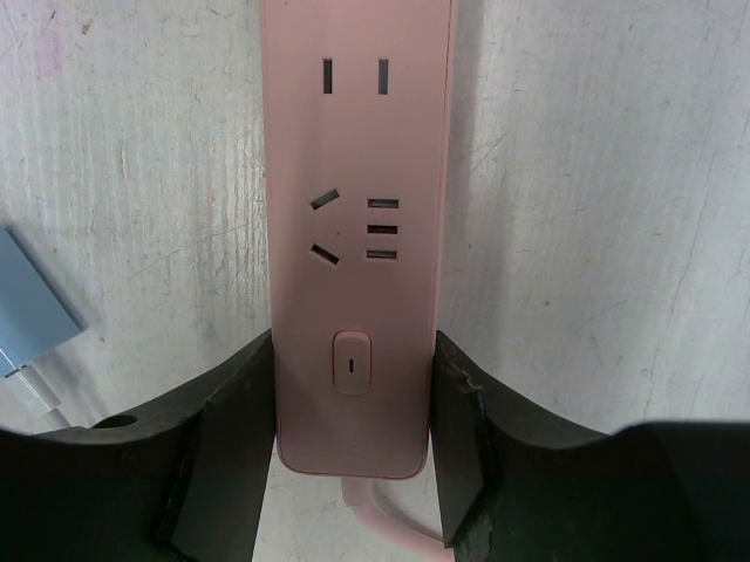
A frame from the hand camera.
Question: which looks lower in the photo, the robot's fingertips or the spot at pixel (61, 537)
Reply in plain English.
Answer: In the photo, the spot at pixel (61, 537) appears lower than the robot's fingertips.

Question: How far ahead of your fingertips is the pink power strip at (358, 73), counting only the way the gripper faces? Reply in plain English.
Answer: The axial distance from the jaws to the pink power strip is 2.2 cm.

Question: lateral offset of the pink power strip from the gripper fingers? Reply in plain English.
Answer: The left/right gap between the gripper fingers and the pink power strip measures 0.2 cm right.

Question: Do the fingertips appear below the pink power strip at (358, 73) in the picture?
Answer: Yes.

